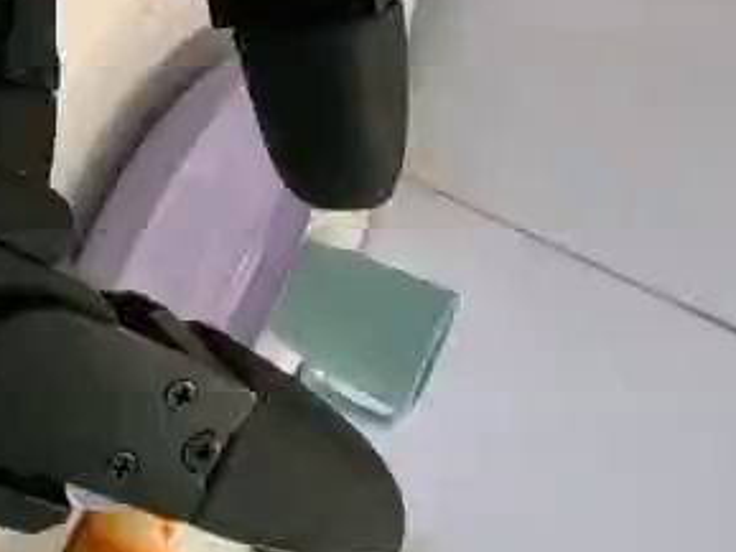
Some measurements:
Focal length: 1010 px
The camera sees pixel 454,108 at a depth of 0.67 meters.
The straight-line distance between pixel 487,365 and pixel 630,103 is 0.24 meters.
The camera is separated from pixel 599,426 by 0.74 meters.
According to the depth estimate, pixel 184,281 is 0.42 meters from the camera.
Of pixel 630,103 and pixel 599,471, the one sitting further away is pixel 599,471.
